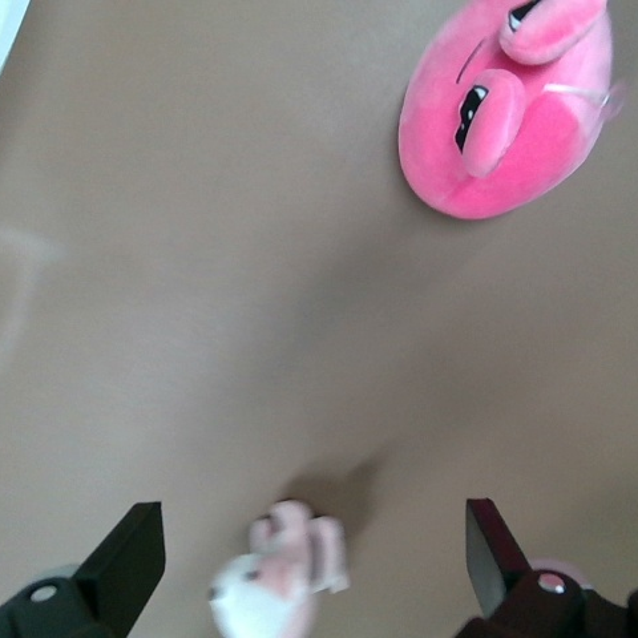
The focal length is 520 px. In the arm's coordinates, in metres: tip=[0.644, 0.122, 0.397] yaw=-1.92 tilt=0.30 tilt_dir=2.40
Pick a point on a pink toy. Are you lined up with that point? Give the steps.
Pink toy: at (503, 113)
Where the gripper would land: (380, 230)
Error right in the picture ≈ 0.081 m
Error up in the picture ≈ 0.115 m
Picture right, in the arm's axes = (cos(yaw), sin(yaw)) = (cos(-1.92), sin(-1.92)) = (-0.342, -0.940)
Picture up, in the arm's axes = (-sin(yaw), cos(yaw)) = (0.940, -0.342)
Move = error right · picture right + error up · picture up = 0.081 · (-0.342, -0.940) + 0.115 · (0.940, -0.342) = (0.080, -0.115) m
Target = tip + move = (0.644, 0.122) + (0.080, -0.115) = (0.724, 0.007) m
Distance to move = √(0.080² + (-0.115)²) = 0.140 m
Lined up (within 0.02 m)? 0.140 ≥ 0.02, so no
